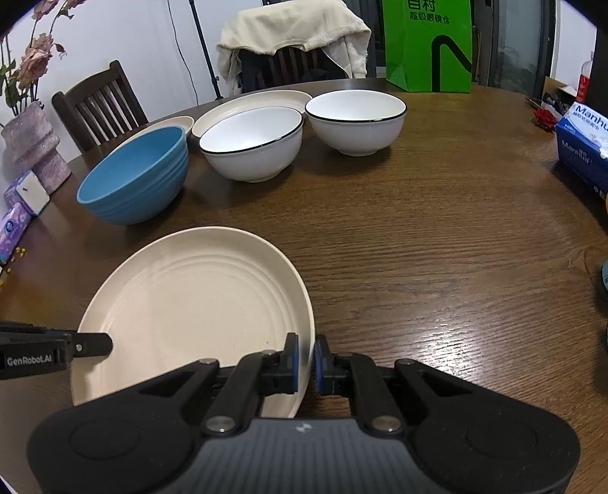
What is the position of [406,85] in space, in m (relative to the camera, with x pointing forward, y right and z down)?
(0.441, 0.200, -0.373)

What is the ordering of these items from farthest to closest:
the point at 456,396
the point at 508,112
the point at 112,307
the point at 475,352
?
the point at 508,112 > the point at 112,307 > the point at 475,352 > the point at 456,396

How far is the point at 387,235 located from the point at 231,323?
14.3cm

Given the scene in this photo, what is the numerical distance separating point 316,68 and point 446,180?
3.771 feet

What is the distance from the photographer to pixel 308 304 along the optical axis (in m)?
0.152

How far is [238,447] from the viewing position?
48 millimetres

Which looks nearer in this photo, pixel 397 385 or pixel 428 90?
pixel 397 385

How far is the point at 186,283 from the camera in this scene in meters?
0.202

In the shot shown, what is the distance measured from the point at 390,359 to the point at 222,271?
0.131 meters

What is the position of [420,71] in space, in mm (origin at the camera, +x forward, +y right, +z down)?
(414, 227, -398)

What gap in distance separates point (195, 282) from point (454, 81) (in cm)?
61.4

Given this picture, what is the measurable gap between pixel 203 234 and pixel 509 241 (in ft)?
0.863

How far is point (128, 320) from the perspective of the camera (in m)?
0.189

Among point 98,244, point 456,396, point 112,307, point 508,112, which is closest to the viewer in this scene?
point 456,396

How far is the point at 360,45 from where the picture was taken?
0.954m

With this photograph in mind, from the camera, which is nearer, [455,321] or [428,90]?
[455,321]

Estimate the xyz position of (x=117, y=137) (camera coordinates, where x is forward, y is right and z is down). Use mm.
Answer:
(572, -503, -368)

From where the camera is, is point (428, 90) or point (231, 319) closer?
point (231, 319)

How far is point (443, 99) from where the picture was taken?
419mm

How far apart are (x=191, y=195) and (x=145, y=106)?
3.929 feet

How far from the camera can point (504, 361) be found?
15.1cm

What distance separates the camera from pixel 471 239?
21.5 centimetres

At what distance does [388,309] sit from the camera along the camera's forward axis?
189 mm
